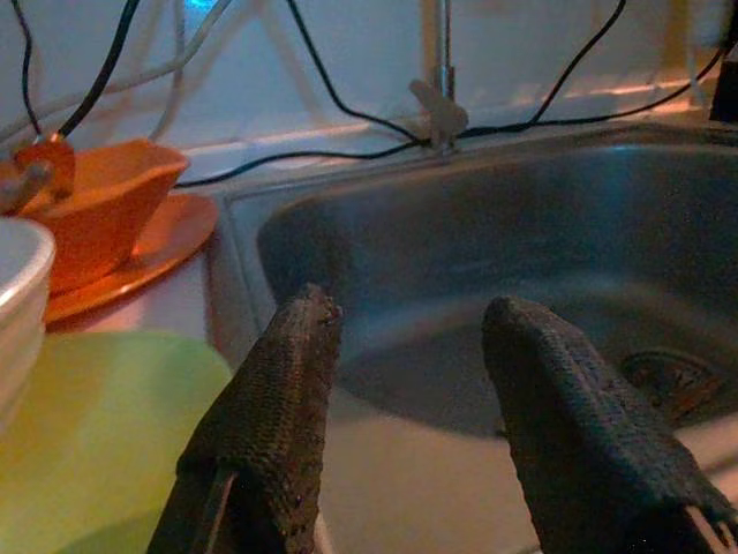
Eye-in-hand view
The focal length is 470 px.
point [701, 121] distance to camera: 0.528 m
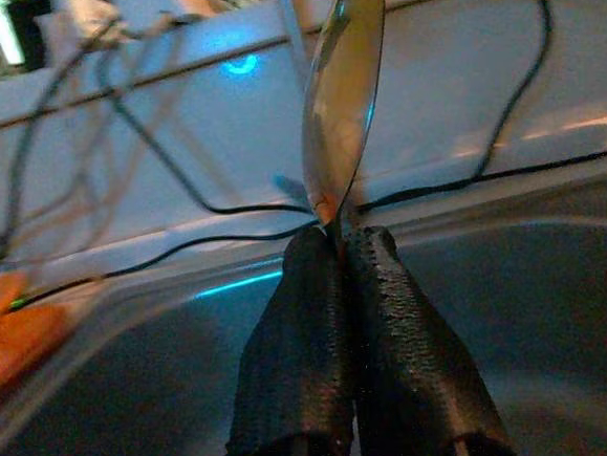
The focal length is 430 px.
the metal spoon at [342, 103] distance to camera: 0.100 m
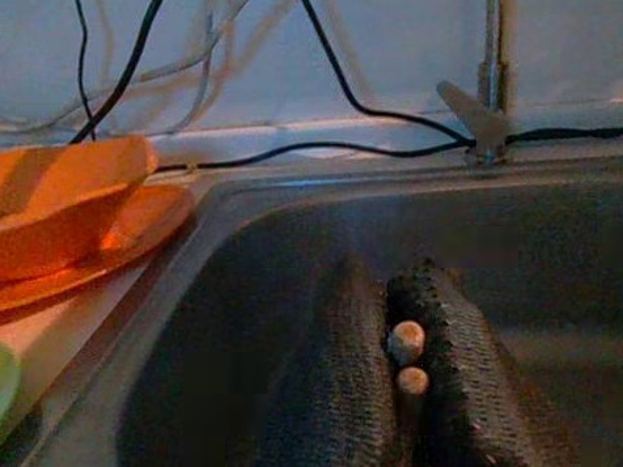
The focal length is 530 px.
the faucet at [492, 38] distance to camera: 0.430 m
